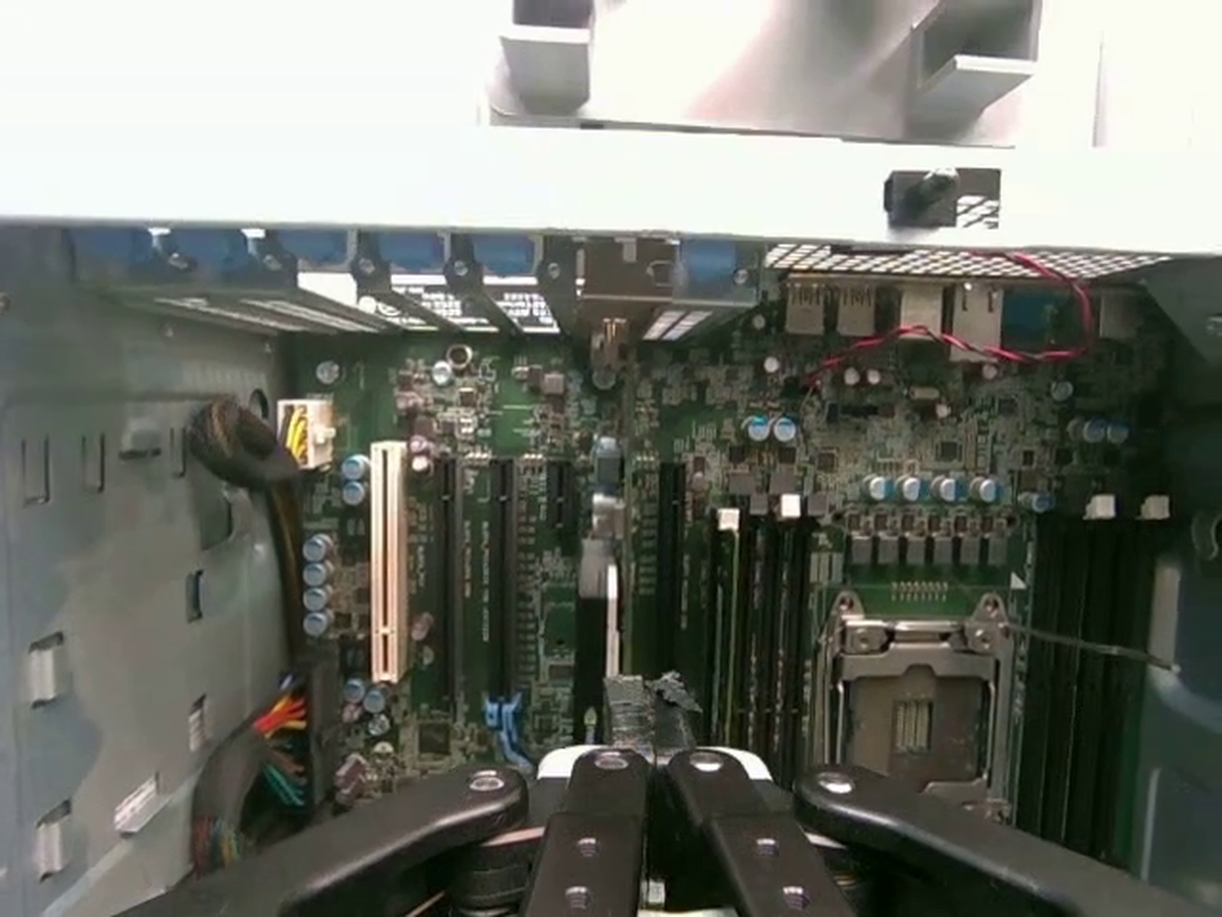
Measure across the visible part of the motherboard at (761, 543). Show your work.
Real size ≈ 27.2 cm
Edges: (309, 535), (1034, 549)
Size in pixels = √((1034 - 309)² + (549 - 535)²) = 725 px
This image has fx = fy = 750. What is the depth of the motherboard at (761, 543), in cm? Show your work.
Depth = focal length · real size / size in pixels = 750 · 27.2 / 725 = 28.1 cm
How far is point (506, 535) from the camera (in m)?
0.274
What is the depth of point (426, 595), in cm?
27.8
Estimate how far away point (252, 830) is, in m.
0.230
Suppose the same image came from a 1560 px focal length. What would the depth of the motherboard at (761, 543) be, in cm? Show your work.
Depth = focal length · real size / size in pixels = 1560 · 27.2 / 725 = 58.5 cm
